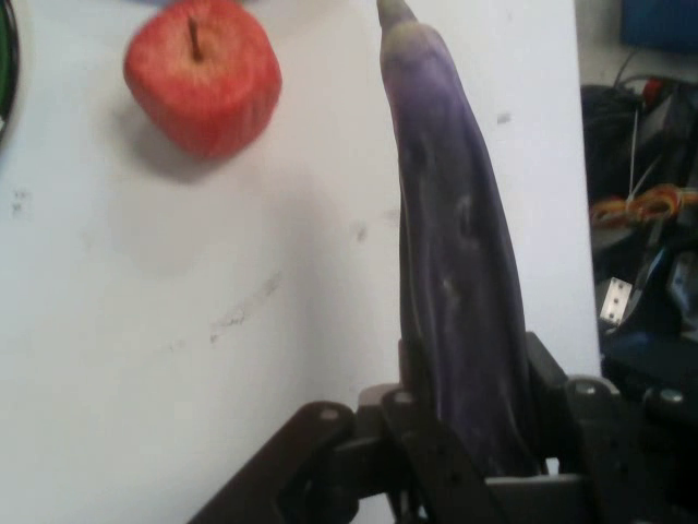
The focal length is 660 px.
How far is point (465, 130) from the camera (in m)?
0.17
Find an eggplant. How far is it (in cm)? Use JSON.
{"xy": [454, 284], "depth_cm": 16.3}
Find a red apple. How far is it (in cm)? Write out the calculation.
Pixel: (202, 73)
Edge pixels: (151, 118), (265, 32)
Apparent size = √((265 − 151)² + (118 − 32)²) = 143 px
Actual size ≈ 6.8 cm
Distance = focal length × actual size / apparent size = 660 × 6.8 / 143 = 31.4 cm
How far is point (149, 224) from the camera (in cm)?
34.8
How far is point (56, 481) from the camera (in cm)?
31.7
